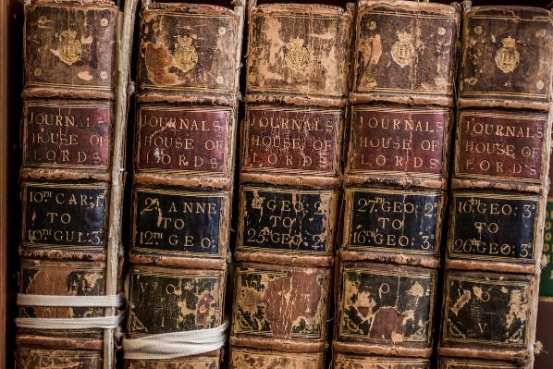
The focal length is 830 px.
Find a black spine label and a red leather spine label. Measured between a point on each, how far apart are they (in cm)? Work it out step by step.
Black spine label: pixel (178, 222), depth ≈ 61.6 cm
Red leather spine label: pixel (398, 141), depth ≈ 61.0 cm
Offset across the image ≈ 17.4 cm
Depth offset = 61.6 - 61.0 = 0.6 cm
Straight-line distance = √(offset across the image² + depth offset²) = √(17.4² + 0.6²) = 17.4 cm
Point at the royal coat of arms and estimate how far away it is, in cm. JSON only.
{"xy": [185, 54], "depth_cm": 61.2}
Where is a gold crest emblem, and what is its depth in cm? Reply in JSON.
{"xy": [508, 55], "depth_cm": 60.5}
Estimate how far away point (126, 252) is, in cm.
64.4
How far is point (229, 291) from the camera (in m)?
0.647
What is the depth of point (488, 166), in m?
0.608
